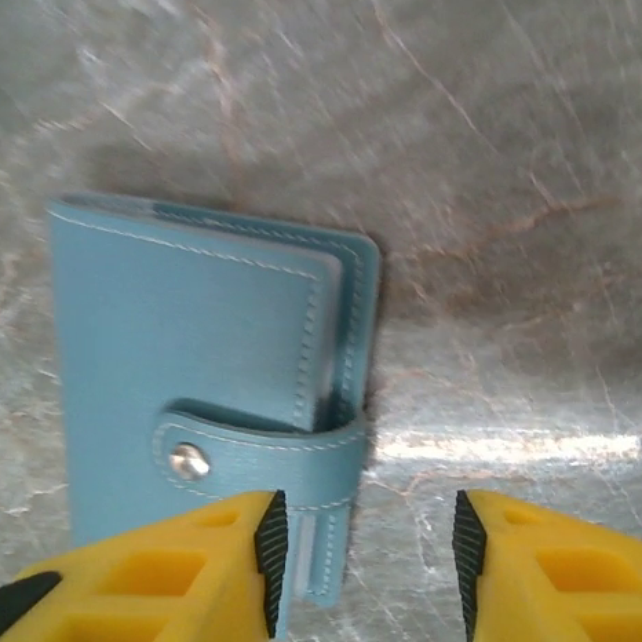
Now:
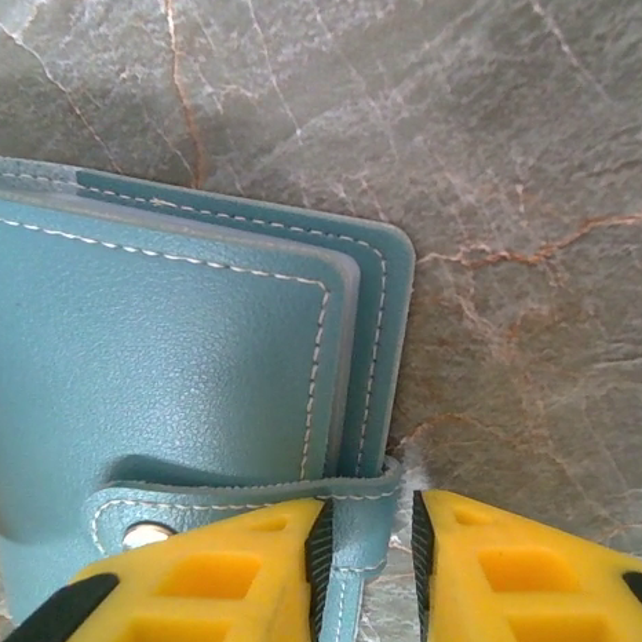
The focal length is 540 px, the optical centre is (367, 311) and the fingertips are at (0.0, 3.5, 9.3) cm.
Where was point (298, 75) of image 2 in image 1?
[307, 139]
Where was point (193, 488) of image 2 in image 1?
[220, 424]
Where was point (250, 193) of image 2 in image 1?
[272, 215]
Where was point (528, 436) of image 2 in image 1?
[465, 382]
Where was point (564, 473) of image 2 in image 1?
[491, 409]
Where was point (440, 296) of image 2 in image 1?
[401, 283]
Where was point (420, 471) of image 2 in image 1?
[391, 417]
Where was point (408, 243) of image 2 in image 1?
[375, 246]
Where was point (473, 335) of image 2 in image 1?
[424, 310]
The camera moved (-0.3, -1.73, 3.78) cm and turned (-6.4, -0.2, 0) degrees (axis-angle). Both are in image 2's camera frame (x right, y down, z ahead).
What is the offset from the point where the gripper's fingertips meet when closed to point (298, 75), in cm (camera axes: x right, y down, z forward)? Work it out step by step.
Match in image 1: (307, 139)
Lens distortion: small
Without the rotation = (307, 139) rotated by (6.4, 0.2, 0) degrees = (306, 70)
Parallax in x = 306 - 298 = 8 px, too small to triangulate
Depth ≈ 7.5 cm
Right of the camera = (x - centre x) · depth / focal length = (298 - 367) · 7.5 / 540 = -1.0 cm
Down from the camera = (y - centre y) · depth / focal length = (75 - 311) · 7.5 / 540 = -3.3 cm
From the fingertips = (right, down, depth) - fingertips = (-1.0, -3.3, 7.5) - (0.0, 3.5, 9.3) = (-1.0, -6.8, -1.8) cm
If I closed now, would that point be between the fingertips? no
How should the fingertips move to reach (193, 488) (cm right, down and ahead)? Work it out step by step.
Match in image 1: (220, 424)
Lens distortion: small
Without the rotation = (220, 424) rotated by (6.4, 0.2, 0) degrees = (224, 362)
Parallax in y = 362 - 488 = -126 px
Pixels from centre = 362 - 311 = 51 px
Depth = (focal length · move down - pixels from centre · move ahead) / parallax = (540 · (-1.73) - 51 · 3.78) / (-126) = (-934.2 - 192.78) / (-126) = -1126.98 / (-126) = 8.9 cm
Right of the camera = (x - centre x) · depth / focal length = (193 - 367) · 8.9 / 540 = -2.9 cm
Down from the camera = (y - centre y) · depth / focal length = (488 - 311) · 8.9 / 540 = 2.9 cm
From the fingertips = (right, down, depth) - fingertips = (-2.9, 2.9, 8.9) - (0.0, 3.5, 9.3) = (-2.9, -0.6, -0.4) cm
If I closed now, would that point be between the fingertips? maybe
